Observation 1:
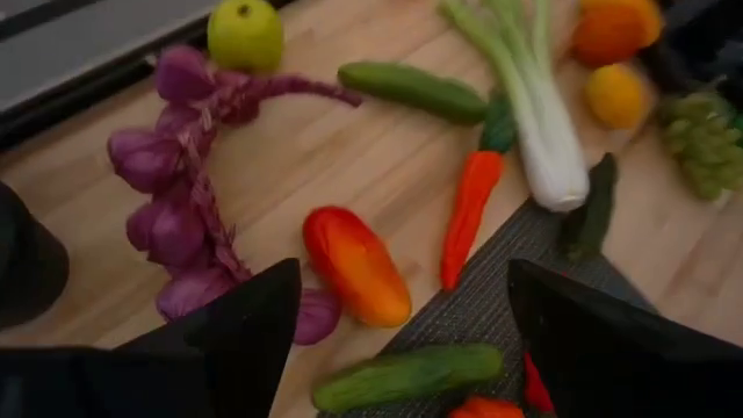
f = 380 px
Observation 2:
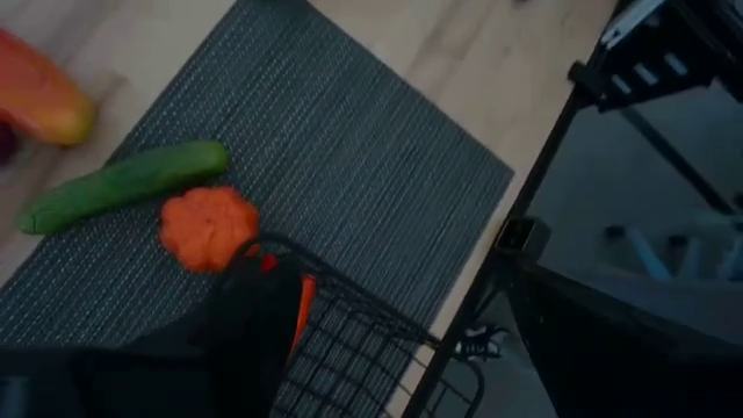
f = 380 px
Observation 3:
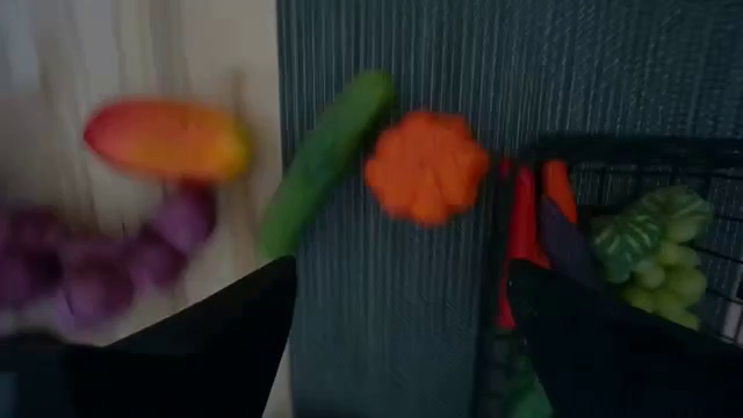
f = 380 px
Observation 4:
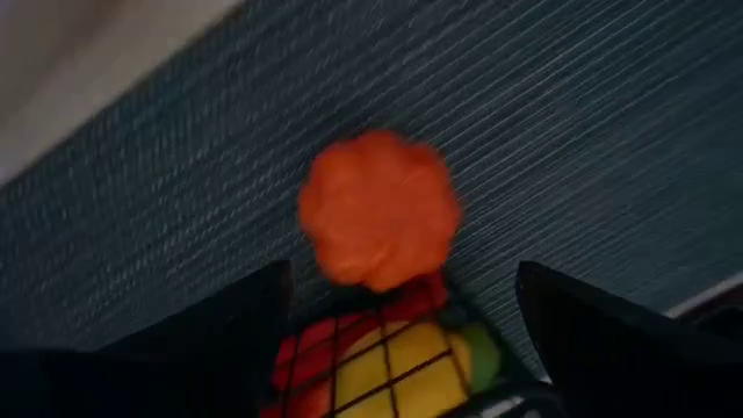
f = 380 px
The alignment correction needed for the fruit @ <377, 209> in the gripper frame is 9 mm left and 1 mm up.
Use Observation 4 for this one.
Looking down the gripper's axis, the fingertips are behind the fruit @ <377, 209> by 57 mm.
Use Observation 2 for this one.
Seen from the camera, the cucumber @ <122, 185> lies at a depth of 303 mm.
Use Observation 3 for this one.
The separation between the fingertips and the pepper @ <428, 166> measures 134 mm.
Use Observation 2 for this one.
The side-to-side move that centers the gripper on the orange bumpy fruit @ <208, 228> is 144 mm left.
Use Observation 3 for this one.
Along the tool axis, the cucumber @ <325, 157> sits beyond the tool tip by 158 mm.
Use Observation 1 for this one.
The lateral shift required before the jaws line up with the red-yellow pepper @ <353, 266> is 27 mm left.
